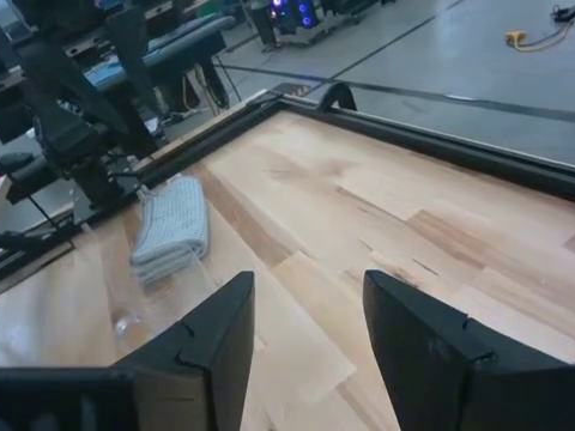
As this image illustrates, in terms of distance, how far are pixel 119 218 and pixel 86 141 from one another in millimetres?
133

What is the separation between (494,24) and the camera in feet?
9.860

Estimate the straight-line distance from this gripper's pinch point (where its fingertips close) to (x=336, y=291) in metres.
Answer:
0.247

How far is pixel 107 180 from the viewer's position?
0.652 meters

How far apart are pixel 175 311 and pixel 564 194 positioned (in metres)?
0.382

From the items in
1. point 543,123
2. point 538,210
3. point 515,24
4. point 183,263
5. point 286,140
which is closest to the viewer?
point 538,210

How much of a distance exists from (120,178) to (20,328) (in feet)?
1.000

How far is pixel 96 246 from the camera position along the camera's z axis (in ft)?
1.956

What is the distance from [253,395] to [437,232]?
0.702ft

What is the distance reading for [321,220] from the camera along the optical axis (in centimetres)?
43.7

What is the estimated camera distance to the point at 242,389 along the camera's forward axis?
0.084 m

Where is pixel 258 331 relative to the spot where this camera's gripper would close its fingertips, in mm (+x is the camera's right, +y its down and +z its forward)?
(-33, 84, 236)

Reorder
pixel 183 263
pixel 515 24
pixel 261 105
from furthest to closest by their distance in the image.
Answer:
1. pixel 515 24
2. pixel 261 105
3. pixel 183 263

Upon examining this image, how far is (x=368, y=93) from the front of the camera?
2890 millimetres

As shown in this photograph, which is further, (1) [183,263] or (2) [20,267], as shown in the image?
(2) [20,267]

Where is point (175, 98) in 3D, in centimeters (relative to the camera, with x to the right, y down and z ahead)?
(-100.0, -104.0, 342.4)

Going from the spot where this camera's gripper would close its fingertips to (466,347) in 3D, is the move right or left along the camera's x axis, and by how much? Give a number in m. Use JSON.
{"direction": "right", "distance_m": 0.023}

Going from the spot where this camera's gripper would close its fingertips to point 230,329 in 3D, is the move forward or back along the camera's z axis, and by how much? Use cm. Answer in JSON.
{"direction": "back", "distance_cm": 3.9}

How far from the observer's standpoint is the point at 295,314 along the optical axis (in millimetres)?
346

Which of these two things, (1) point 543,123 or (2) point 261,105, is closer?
(2) point 261,105

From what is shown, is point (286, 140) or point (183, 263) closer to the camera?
point (183, 263)

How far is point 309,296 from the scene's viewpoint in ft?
1.168

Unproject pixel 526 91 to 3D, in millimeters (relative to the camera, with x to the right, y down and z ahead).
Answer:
(1278, -665, 2124)

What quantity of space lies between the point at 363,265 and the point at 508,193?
0.492ft

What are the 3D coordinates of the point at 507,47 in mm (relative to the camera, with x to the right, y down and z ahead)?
(1457, -1118, 2628)

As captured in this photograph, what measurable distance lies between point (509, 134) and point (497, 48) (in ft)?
3.686

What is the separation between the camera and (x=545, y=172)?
1.149 ft
